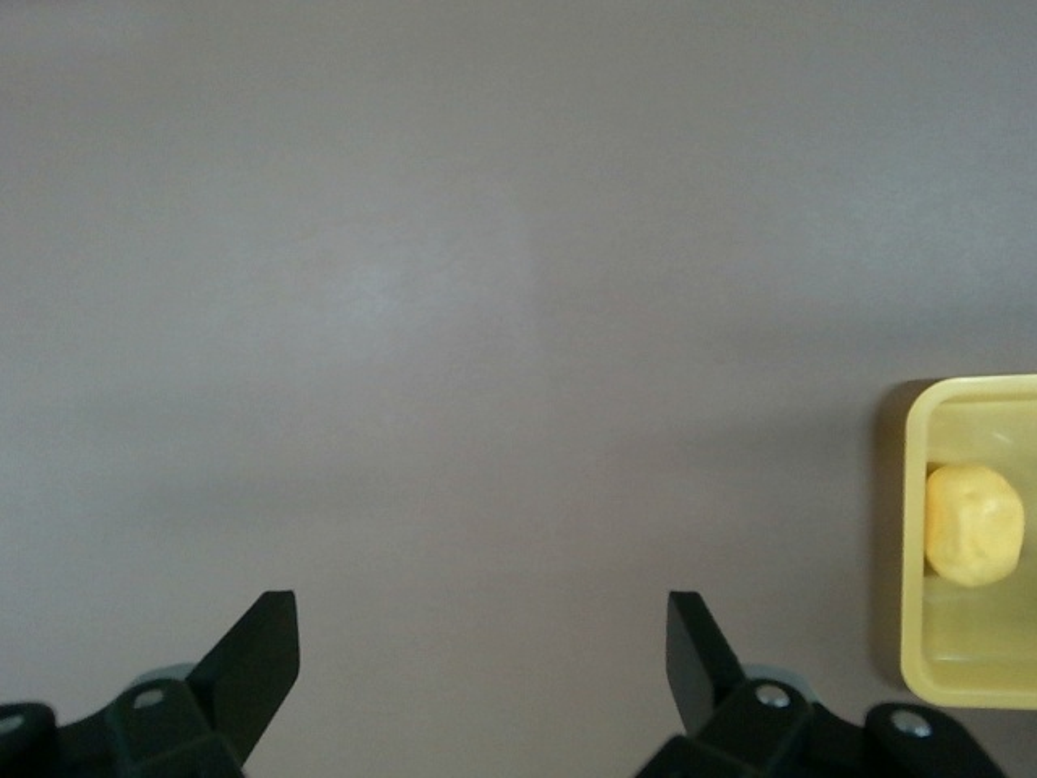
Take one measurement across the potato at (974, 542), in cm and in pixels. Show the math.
Actual span ≈ 9.0 cm
Endpoints: (974, 465), (974, 587)
Span in the image = 587 − 465 = 122 px
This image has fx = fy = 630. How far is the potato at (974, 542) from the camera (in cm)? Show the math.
Distance from the camera = focal length × actual span / span in the image = 630 × 9.0 / 122 = 46.5 cm
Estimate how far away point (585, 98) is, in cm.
50.1
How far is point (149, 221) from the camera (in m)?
0.566
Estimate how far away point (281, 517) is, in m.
0.583
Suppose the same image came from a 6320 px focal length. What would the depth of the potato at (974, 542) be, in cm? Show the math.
Distance from the camera = focal length × actual span / span in the image = 6320 × 9.0 / 122 = 466.2 cm
